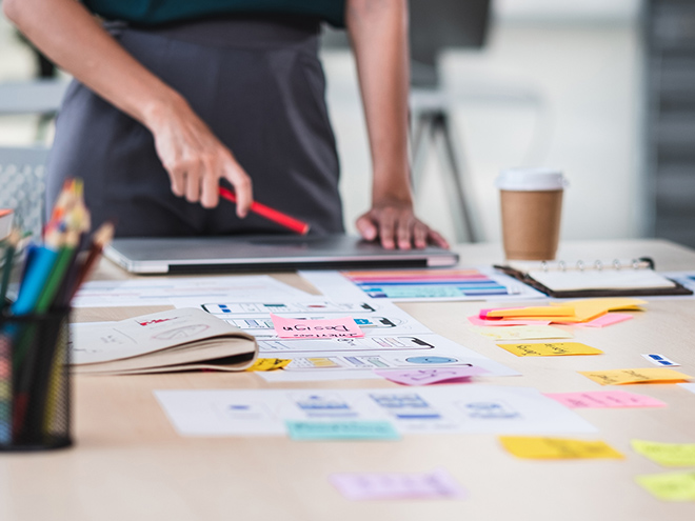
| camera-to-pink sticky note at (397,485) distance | 30.3 inches |
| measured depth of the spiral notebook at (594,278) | 55.9 inches |
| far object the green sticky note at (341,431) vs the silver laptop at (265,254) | The silver laptop |
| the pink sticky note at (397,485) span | 3.1 inches |
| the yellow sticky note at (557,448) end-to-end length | 3.0 inches |
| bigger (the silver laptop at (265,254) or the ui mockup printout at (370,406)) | The silver laptop |
